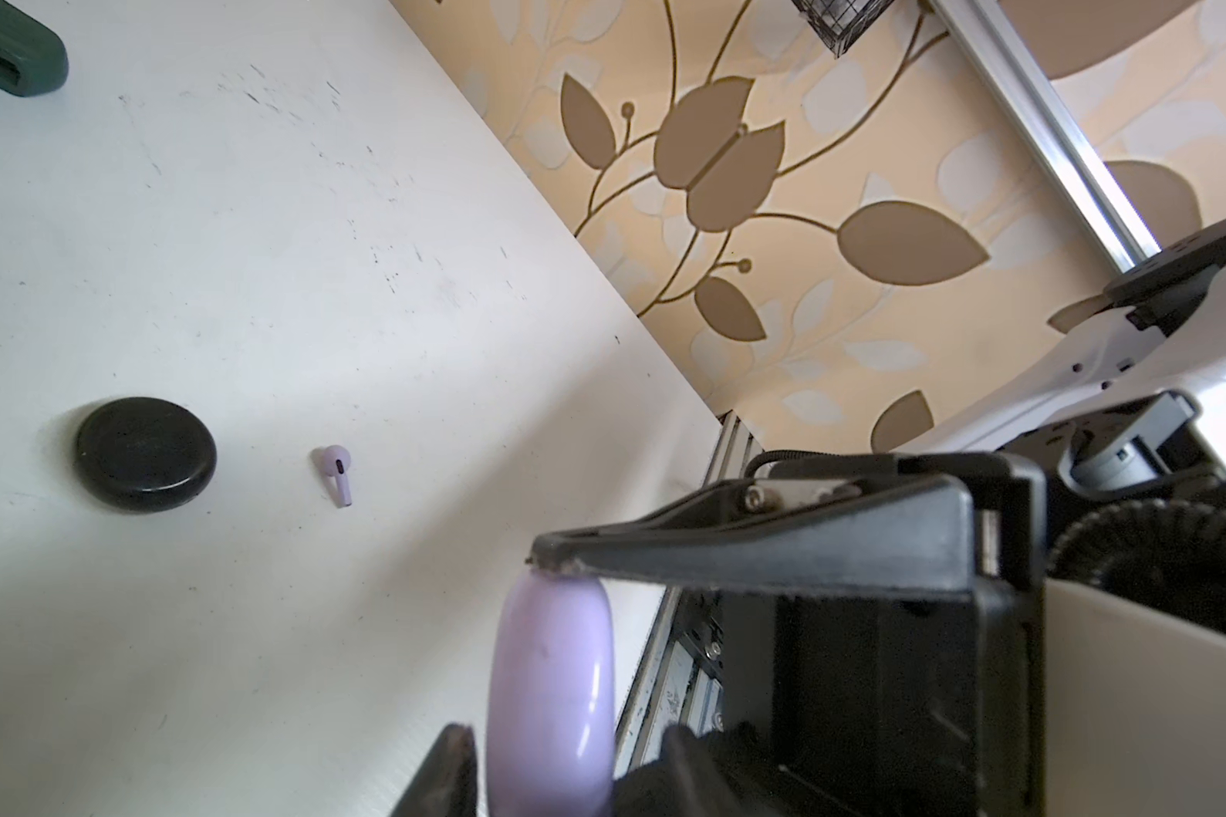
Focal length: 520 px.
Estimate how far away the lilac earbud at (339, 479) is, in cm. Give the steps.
True size: about 3.2 cm
Edge pixels: (329, 447), (348, 505)
Size in pixels = sqrt((348 - 329)^2 + (505 - 447)^2) = 61 px
Distance = focal length * true size / size in pixels = 520 * 3.2 / 61 = 27.3 cm
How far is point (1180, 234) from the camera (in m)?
0.497
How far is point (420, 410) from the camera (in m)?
0.354
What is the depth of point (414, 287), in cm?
41.1
